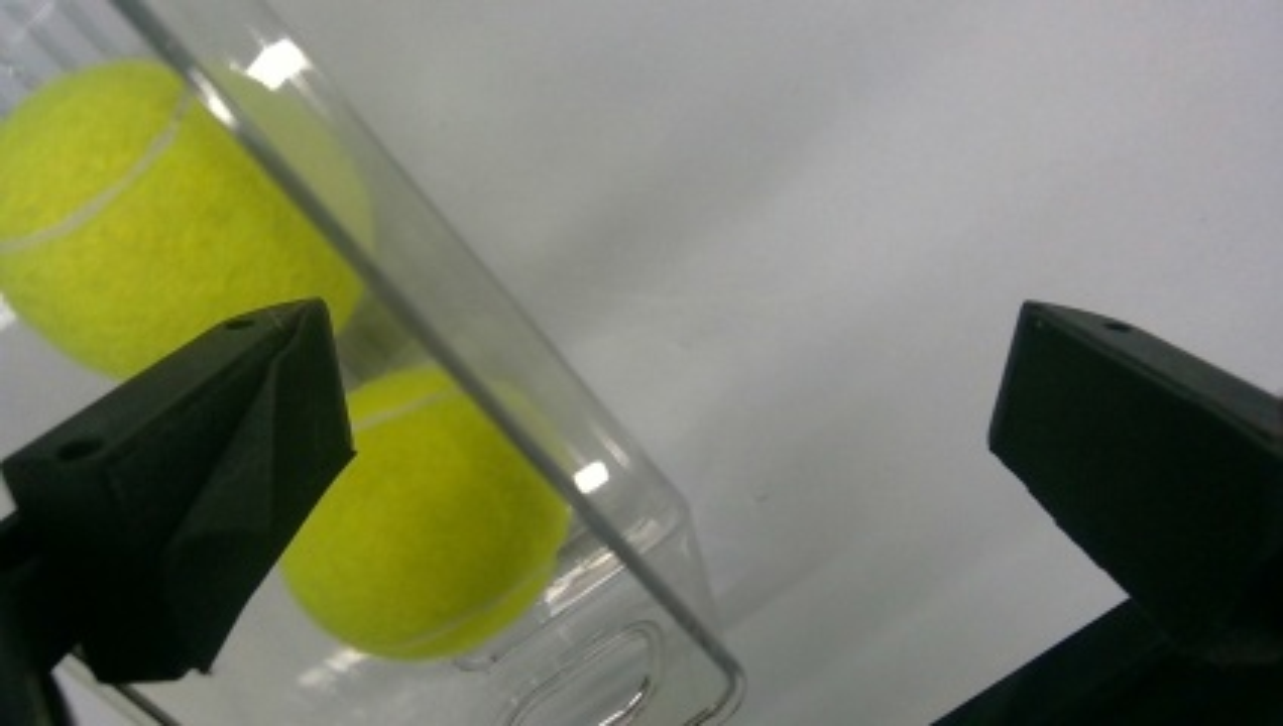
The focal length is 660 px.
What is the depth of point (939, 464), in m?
0.203
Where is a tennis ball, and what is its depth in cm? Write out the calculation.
Position in the image: (422, 555)
Edges: (312, 617), (506, 440)
Apparent span = sqrt((506 - 312)^2 + (617 - 440)^2) = 263 px
Actual span: about 5.7 cm
Distance = focal length * actual span / apparent span = 660 * 5.7 / 263 = 14.3 cm
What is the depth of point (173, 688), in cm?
21.1
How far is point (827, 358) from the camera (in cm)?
19.2
